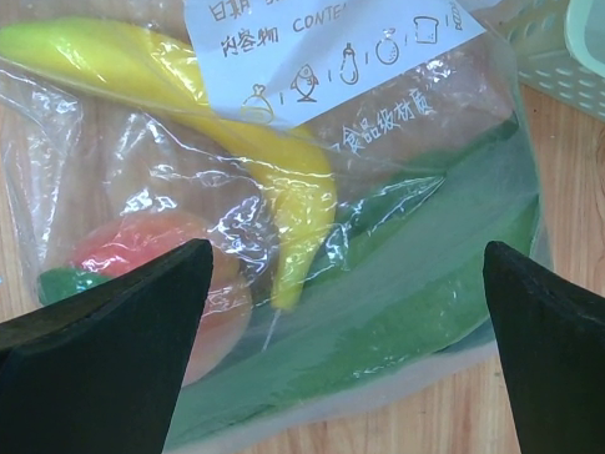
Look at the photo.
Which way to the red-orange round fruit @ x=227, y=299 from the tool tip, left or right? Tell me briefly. Should be left.
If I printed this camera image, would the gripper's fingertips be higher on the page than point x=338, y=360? Yes.
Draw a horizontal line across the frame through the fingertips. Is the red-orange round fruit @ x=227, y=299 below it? Yes.
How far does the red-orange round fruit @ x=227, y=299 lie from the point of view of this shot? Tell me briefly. 18.9 cm from the camera.
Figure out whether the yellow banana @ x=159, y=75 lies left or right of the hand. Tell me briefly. The answer is left.
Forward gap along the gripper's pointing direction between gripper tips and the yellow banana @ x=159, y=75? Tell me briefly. Something like 7.6 cm.
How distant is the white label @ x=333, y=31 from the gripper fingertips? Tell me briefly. Around 7.1 cm, I'd say.
